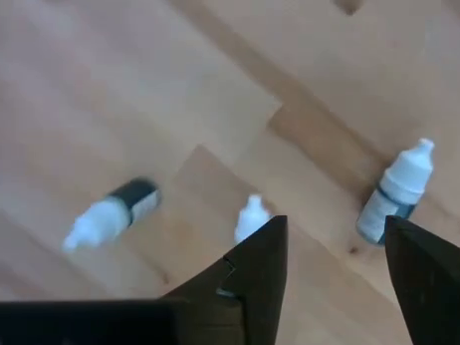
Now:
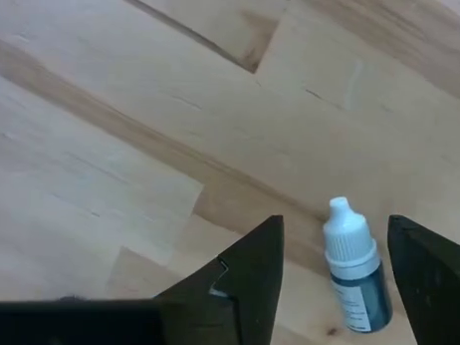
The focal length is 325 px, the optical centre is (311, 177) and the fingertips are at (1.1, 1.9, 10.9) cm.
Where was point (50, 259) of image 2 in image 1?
[133, 142]
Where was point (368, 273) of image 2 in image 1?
[412, 203]
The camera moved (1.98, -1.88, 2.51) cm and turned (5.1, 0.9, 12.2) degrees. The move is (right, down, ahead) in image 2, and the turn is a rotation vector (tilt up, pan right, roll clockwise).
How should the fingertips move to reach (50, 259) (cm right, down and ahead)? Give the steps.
In image 1: (133, 142)
Lens distortion: small
With the camera's turn undone = (133, 142) rotated by (-5.1, -0.9, -12.2) degrees = (126, 210)
Disparity in x = 126 - 50 = 76 px
Pixels from centre = 126 - 311 = -185 px
Depth = (focal length * move right - pixels from centre * move ahead) / disparity = (325 * 1.98 - (-185) * 2.51) / 76 = (643.5 - (-464.35)) / 76 = 1107.85 / 76 = 14.6 cm
Right of the camera ~ -11.9 cm
Down from the camera ~ 3.8 cm
From the fingertips = (right, down, depth) - fingertips = (-11.9, 3.8, 14.6) - (1.1, 1.9, 10.9) = (-13.0, 1.9, 3.7) cm
Between the fingers? no
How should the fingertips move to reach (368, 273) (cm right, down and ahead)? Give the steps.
In image 1: (412, 203)
Lens distortion: small
With the camera's turn undone = (412, 203) rotated by (-5.1, -0.9, -12.2) degrees = (414, 210)
Disparity in y = 210 - 273 = -63 px
Pixels from centre = 210 - 177 = 33 px
Depth = (focal length * move down - pixels from centre * move ahead) / disparity = (325 * (-1.88) - 33 * 2.51) / (-63) = (-611 - 82.83) / (-63) = -693.83 / (-63) = 11.0 cm
Right of the camera = (x - centre x) * depth / focal length = (368 - 311) * 11.0 / 325 = 1.9 cm
Down from the camera = (y - centre y) * depth / focal length = (273 - 177) * 11.0 / 325 = 3.2 cm
From the fingertips = (right, down, depth) - fingertips = (1.9, 3.2, 11.0) - (1.1, 1.9, 10.9) = (0.8, 1.3, 0.1) cm
Between the fingers? maybe
